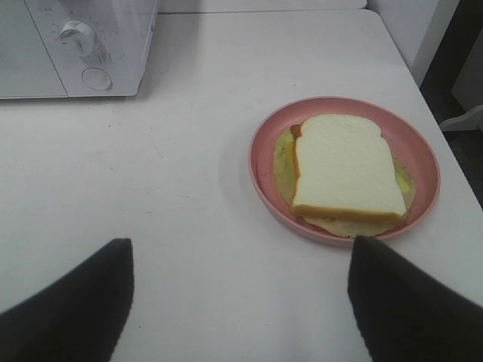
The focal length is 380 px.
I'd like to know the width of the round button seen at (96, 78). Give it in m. 0.036 m or so.
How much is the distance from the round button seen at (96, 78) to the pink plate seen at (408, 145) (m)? About 0.399 m, straight-line.
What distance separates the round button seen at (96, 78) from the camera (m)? It's about 0.492 m away.
